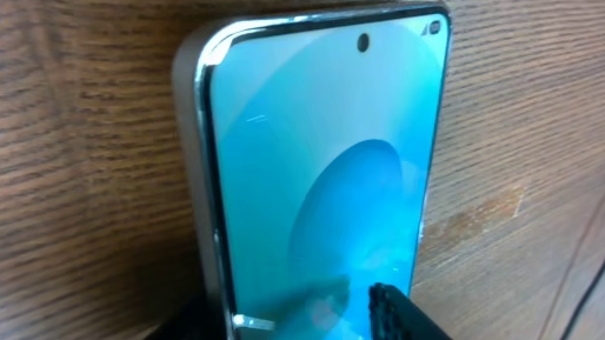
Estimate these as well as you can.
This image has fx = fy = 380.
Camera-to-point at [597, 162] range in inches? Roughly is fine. 8
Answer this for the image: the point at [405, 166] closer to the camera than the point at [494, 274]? yep
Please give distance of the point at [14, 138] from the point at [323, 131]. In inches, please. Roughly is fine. 2
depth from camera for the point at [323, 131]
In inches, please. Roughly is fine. 3
